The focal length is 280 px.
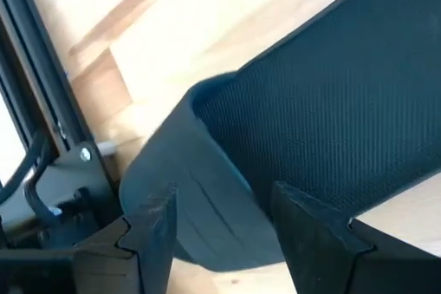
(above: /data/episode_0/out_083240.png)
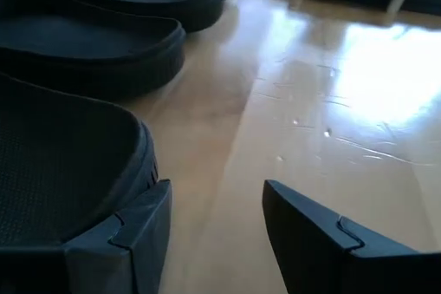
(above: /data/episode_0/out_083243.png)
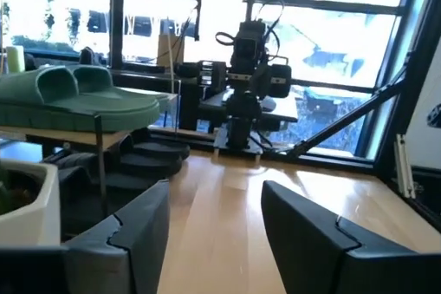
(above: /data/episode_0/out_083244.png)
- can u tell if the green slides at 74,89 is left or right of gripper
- Left.
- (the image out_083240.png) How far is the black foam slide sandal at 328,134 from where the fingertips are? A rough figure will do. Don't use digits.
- Two inches.
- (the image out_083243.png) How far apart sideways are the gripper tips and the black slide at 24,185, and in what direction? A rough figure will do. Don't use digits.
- Left: three inches.
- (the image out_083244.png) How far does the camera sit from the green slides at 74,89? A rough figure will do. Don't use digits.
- Sixteen inches.
